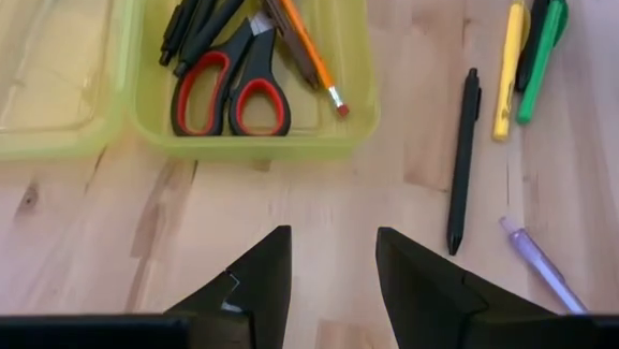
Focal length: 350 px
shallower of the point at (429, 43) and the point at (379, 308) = The point at (379, 308).
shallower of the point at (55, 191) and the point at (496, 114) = The point at (55, 191).
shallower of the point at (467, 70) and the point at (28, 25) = The point at (28, 25).
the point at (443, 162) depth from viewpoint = 243 millimetres.
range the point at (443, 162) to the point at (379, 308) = 109 millimetres.
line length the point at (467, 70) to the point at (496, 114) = 41 millimetres.
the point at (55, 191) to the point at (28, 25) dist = 117 millimetres.
